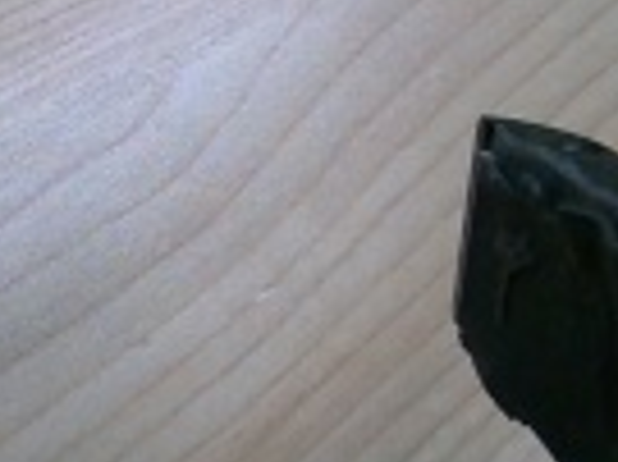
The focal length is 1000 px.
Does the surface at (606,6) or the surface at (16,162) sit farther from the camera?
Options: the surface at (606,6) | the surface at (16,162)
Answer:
the surface at (606,6)
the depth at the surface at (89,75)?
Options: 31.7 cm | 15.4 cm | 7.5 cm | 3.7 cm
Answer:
15.4 cm
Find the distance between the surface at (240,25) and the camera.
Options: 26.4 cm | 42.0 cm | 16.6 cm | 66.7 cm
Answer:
16.6 cm
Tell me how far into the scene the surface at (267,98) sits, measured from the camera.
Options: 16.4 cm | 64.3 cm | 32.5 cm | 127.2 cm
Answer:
16.4 cm
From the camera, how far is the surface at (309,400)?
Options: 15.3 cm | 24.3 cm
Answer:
15.3 cm
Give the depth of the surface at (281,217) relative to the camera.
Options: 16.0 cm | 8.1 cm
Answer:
16.0 cm
